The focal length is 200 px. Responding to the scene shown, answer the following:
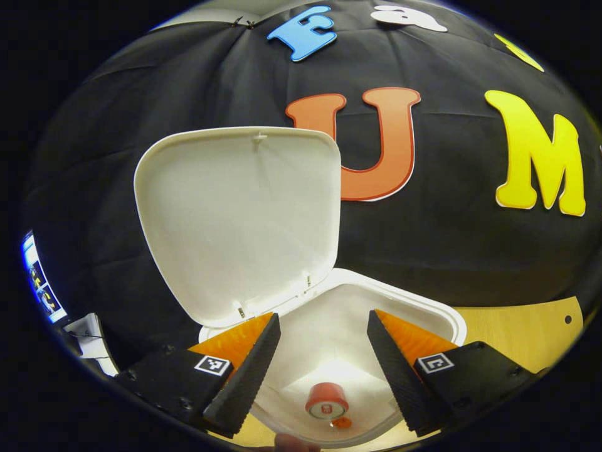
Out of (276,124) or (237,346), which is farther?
(276,124)

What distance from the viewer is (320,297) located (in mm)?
228

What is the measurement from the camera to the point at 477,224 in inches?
11.11

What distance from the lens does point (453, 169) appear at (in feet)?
0.94

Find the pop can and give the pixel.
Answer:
(327, 402)

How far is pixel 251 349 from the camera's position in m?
0.09

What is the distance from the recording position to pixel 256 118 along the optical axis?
0.46 metres

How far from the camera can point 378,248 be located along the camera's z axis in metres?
0.41

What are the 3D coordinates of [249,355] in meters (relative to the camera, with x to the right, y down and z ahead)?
(-0.029, 0.074, 0.080)

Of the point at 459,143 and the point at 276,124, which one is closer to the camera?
the point at 459,143

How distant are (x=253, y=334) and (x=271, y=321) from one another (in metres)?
0.02

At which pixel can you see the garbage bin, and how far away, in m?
(430, 310), 0.150 m

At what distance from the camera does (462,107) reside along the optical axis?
228 millimetres

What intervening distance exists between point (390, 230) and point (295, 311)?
0.28m

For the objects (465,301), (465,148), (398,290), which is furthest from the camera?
(465,301)

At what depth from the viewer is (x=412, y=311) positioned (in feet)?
0.55

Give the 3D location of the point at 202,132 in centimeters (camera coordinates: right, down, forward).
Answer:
(-7.1, -7.4, 11.5)

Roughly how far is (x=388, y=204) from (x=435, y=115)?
0.24 metres

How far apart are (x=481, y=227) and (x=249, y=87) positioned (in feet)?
2.35
